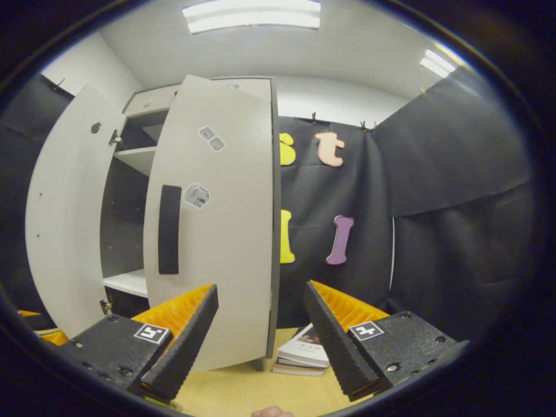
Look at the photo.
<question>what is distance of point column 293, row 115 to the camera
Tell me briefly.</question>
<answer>In this image, the depth of point column 293, row 115 is roughly 106.2 centimetres.</answer>
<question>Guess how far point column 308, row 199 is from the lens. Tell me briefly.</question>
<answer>The distance between the lens and point column 308, row 199 is 90.9 centimetres.</answer>
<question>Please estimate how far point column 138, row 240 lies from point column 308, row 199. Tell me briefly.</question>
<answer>A string stretched from point column 138, row 240 to point column 308, row 199 would measure 79.2 centimetres.</answer>
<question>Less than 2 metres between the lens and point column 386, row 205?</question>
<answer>Yes</answer>
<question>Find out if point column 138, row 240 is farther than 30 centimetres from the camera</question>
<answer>Yes</answer>
